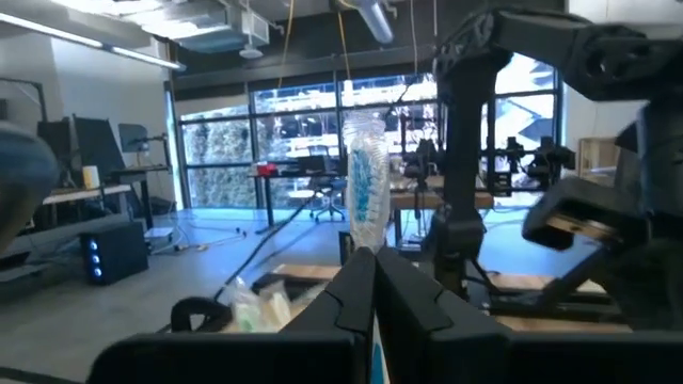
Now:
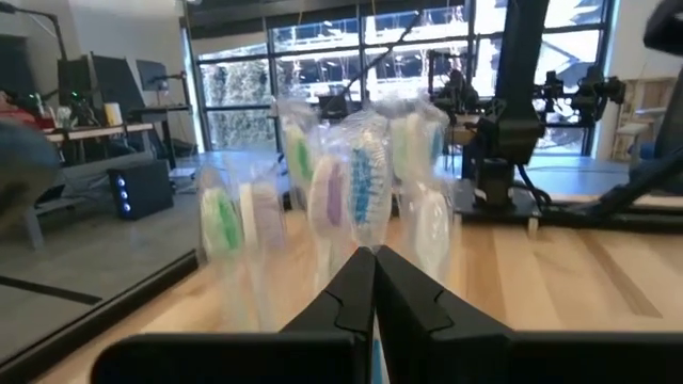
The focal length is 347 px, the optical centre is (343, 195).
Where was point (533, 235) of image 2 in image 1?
hidden
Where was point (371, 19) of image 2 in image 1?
[349, 83]
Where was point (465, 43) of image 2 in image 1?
[435, 105]
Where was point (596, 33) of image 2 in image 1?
[551, 97]
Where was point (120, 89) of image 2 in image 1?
[100, 151]
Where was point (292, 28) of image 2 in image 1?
[273, 91]
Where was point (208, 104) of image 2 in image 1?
[189, 160]
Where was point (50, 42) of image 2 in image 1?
[32, 105]
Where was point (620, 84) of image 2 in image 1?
[570, 153]
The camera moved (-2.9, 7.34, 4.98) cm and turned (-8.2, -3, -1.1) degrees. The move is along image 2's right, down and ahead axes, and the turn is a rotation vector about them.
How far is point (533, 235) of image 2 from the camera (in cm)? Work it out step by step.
Match in image 1: hidden, so can't triangulate
Depth ≈ 48.7 cm
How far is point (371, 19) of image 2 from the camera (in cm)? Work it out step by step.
Match in image 1: (349, 83)
Lens distortion: small
Corrected for the turn = (349, 83) rotated by (8.2, 3, 1.1) degrees = (371, 25)
Disparity in y = 25 - 19 = 6 px, too small to triangulate
Depth ≈ 432.3 cm
